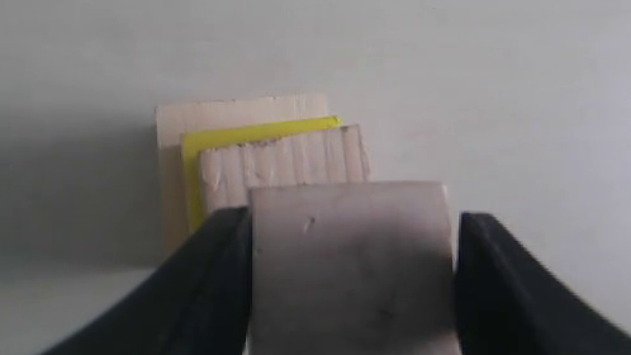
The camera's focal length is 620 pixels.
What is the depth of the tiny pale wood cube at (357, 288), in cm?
11.3
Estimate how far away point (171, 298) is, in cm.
8.2
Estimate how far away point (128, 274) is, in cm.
34.1
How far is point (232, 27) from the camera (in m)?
0.379
